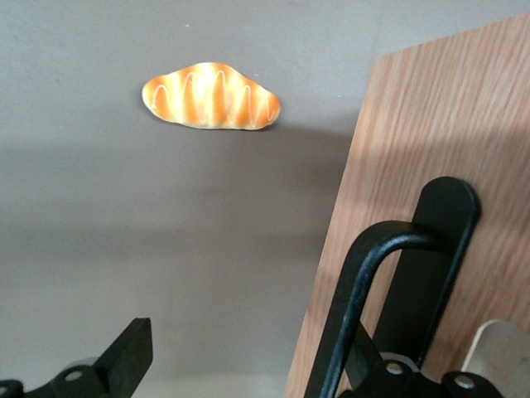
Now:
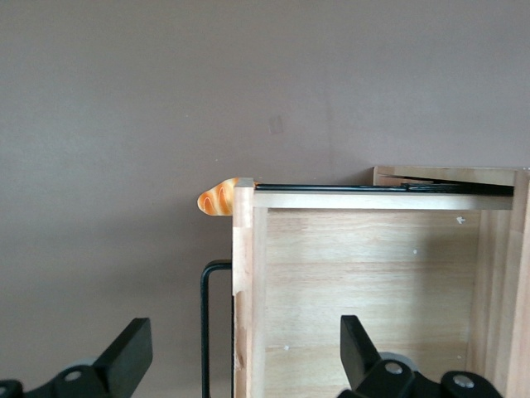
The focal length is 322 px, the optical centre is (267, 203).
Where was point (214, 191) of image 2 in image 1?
[176, 76]
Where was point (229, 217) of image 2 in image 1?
[196, 131]
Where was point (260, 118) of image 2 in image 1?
out of view
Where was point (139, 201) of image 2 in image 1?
[29, 68]
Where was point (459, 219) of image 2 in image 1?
out of view
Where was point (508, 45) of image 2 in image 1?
out of view
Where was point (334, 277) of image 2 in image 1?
hidden
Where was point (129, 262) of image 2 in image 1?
[3, 179]
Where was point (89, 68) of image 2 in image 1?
out of view
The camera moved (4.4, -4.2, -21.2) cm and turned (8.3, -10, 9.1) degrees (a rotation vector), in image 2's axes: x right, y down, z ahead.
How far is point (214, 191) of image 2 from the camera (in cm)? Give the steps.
Match in image 1: (176, 76)
Lens distortion: small
Corrected for the turn = (176, 76) rotated by (-8.3, 10, -9.1) degrees = (223, 141)
Disparity in y = 141 − 191 = -50 px
Pixels from centre = 141 − 203 = -62 px
Depth = (focal length × move down − pixels from centre × move ahead) / disparity = (322 × (-4.2) − (-62) × (-21.2)) / (-50) = (-1352.4 − 1314.4) / (-50) = -2666.8 / (-50) = 53.3 cm
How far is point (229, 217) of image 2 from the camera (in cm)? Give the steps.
Match in image 1: (196, 131)
Lens distortion: small
Corrected for the turn = (196, 131) rotated by (-8.3, 10, -9.1) degrees = (248, 187)
Disparity in y = 187 − 217 = -30 px
Pixels from centre = 187 − 203 = -16 px
Depth = (focal length × move down − pixels from centre × move ahead) / disparity = (322 × (-4.2) − (-16) × (-21.2)) / (-30) = (-1352.4 − 339.2) / (-30) = -1691.6 / (-30) = 56.4 cm
